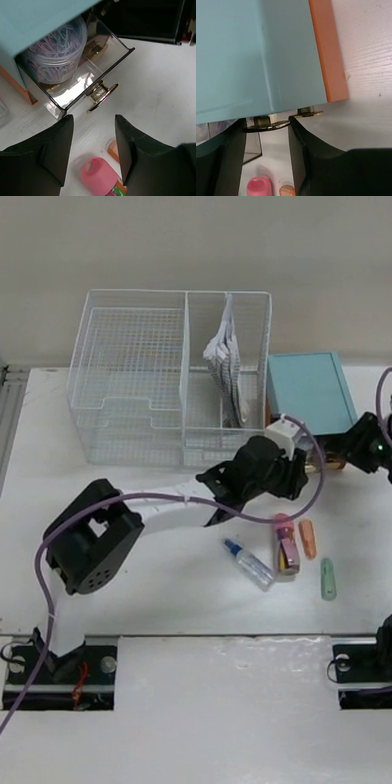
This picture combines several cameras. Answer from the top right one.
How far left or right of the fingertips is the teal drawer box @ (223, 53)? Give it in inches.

It comes to 1.1 in to the left.

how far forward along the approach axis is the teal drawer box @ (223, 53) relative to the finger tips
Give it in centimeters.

1.1 cm ahead.

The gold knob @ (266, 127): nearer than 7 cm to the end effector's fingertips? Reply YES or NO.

YES.

